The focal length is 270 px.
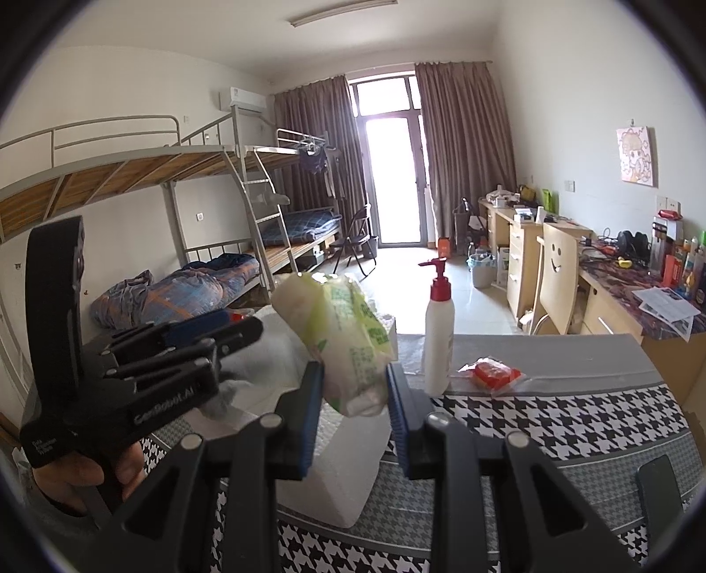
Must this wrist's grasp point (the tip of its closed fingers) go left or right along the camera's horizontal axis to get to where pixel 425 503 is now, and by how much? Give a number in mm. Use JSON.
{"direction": "right", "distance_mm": 75}

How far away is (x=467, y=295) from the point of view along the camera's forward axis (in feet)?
7.606

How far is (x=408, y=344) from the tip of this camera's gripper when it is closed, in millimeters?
384

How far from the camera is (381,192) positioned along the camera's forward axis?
12.161 feet

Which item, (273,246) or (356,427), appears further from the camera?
(273,246)

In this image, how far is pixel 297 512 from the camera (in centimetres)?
22.4

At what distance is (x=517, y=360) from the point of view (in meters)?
0.398

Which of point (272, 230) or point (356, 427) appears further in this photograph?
point (272, 230)

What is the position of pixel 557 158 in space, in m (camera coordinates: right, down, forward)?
(1.734, -1.208, 1.562)

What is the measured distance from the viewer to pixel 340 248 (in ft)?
11.025

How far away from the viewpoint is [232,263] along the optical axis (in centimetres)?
187.5

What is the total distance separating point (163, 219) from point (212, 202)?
28.06 inches

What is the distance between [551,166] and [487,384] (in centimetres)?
249.6

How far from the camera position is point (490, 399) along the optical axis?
0.338 metres

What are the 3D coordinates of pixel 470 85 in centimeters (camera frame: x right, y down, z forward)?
(155.4, -286.5, 250.2)

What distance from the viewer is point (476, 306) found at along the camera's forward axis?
210.7cm

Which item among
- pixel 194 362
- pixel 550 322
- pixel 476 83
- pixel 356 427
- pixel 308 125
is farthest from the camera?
pixel 308 125

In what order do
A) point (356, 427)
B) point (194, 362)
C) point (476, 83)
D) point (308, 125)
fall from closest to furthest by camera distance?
1. point (194, 362)
2. point (356, 427)
3. point (476, 83)
4. point (308, 125)

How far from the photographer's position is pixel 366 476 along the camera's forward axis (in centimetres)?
22.1

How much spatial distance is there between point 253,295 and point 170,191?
137.8cm

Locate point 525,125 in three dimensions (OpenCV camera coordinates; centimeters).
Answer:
(190.0, -193.3, 207.2)

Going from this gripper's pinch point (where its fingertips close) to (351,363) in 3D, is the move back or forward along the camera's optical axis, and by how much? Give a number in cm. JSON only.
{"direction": "back", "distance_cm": 1.8}

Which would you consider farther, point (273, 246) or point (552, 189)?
point (273, 246)

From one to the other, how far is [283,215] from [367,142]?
1.631m

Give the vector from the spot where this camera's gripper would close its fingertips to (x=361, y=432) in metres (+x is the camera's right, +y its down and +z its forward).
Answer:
(0.005, 0.068, 0.066)

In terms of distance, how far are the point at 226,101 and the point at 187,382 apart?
371.7cm

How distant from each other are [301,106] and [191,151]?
9.174ft
